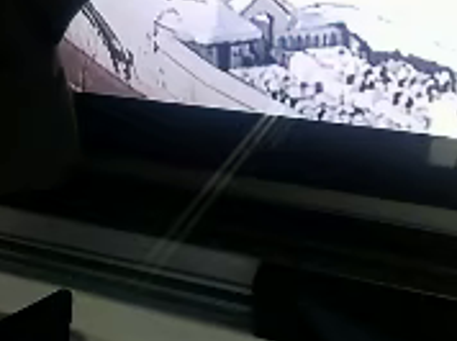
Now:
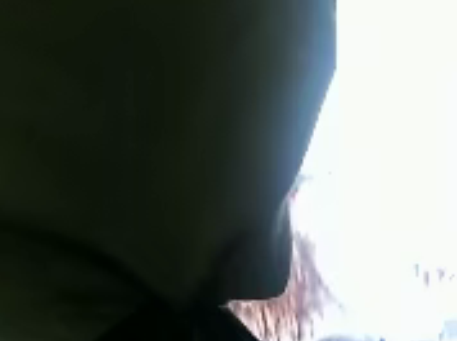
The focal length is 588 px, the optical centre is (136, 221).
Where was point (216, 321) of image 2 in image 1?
on the gripper
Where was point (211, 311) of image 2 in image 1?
on the gripper
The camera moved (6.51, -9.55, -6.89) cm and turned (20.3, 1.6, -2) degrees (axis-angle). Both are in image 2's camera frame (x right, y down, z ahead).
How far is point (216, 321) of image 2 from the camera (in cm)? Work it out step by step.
Same point in image 1: it moves with the camera, so can't triangulate
Estimated depth ≈ 14.0 cm
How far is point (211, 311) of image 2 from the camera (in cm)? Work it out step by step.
Same point in image 1: it moves with the camera, so can't triangulate
Estimated depth ≈ 14.8 cm
